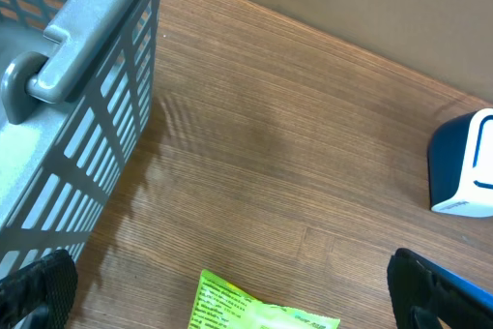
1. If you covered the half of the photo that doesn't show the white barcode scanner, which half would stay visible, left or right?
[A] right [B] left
[A] right
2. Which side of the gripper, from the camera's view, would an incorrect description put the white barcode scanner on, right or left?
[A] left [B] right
[A] left
